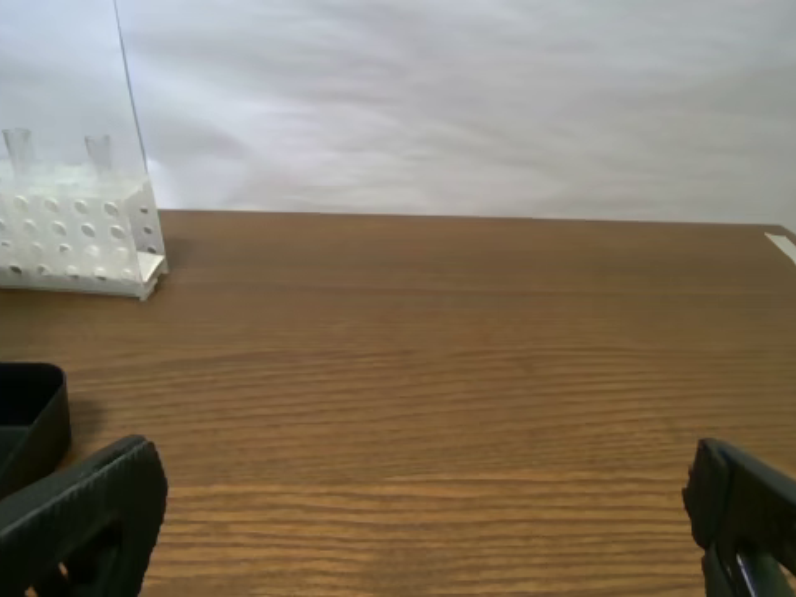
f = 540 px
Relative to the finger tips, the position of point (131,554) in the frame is lower.
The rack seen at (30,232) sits 44.6cm from the gripper's fingertips.
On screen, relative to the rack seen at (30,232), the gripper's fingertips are lower.
